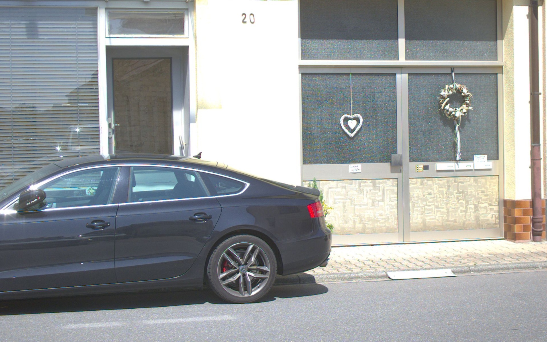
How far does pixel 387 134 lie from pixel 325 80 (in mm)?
1076

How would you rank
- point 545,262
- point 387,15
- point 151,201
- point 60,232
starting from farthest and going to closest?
point 387,15, point 545,262, point 151,201, point 60,232

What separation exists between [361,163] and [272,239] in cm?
348

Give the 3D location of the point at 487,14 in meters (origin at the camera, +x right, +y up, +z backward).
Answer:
(2.85, 2.00, -12.88)

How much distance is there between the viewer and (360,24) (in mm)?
12457

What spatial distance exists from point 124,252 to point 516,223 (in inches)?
243

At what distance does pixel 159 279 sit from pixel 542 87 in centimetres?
631

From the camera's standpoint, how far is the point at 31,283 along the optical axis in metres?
8.38

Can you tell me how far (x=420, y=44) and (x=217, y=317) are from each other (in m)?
5.66

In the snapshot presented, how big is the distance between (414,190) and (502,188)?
1262 mm

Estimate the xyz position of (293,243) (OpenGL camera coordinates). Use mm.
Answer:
(204, -715, -9258)

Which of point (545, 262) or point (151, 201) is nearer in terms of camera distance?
point (151, 201)

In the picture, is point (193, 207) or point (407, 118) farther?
point (407, 118)

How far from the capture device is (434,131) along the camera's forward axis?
1277 centimetres

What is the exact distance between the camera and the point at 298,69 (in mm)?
11980

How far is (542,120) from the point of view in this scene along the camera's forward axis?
12.7 meters

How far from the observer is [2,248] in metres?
8.39

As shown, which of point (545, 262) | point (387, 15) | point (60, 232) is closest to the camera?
point (60, 232)

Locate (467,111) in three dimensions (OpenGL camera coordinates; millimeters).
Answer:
(2557, 731, -12724)

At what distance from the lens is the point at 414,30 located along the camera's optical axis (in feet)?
41.5

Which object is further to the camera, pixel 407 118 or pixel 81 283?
pixel 407 118

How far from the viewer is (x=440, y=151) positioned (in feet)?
41.9

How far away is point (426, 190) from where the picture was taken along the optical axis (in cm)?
1275
